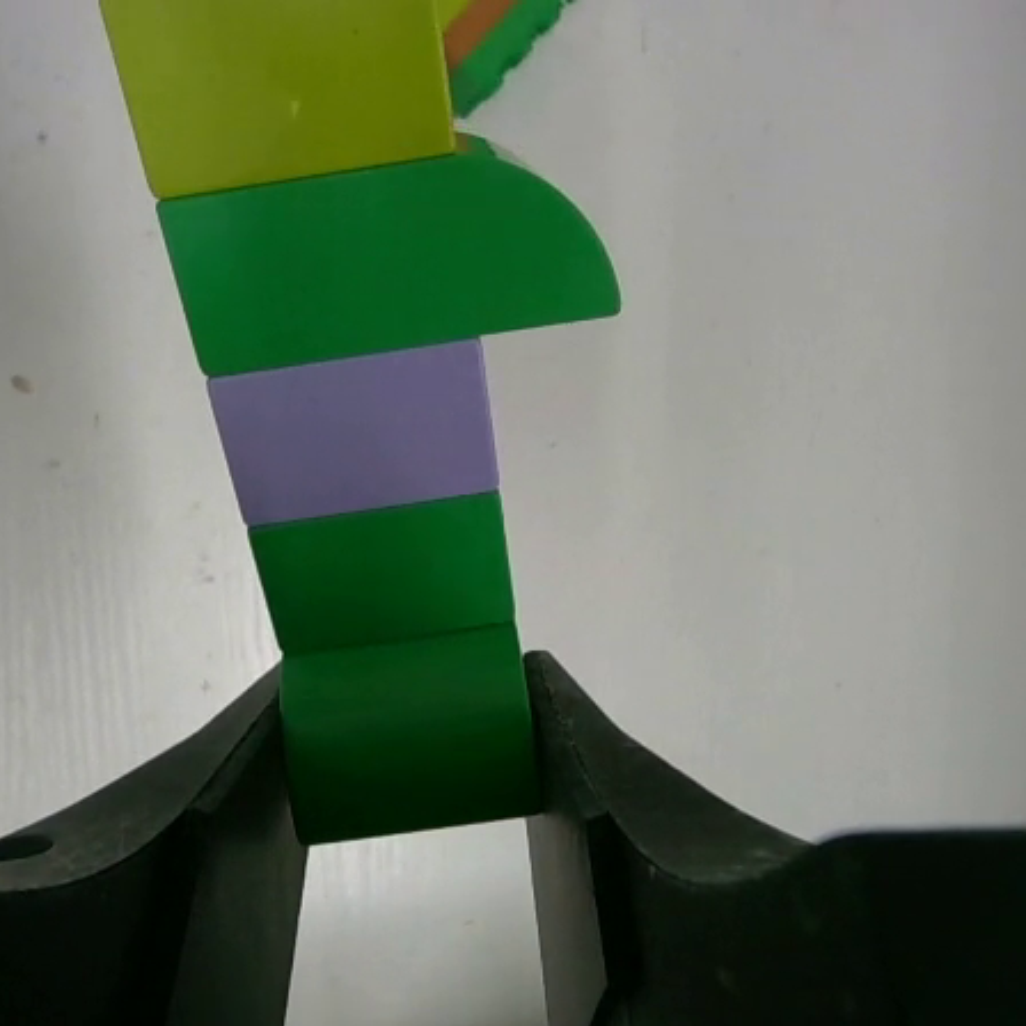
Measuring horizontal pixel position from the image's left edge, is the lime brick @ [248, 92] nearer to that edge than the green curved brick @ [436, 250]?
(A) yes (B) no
A
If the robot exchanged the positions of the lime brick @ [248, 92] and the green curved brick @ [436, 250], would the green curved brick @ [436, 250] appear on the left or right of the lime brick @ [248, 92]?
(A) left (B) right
A
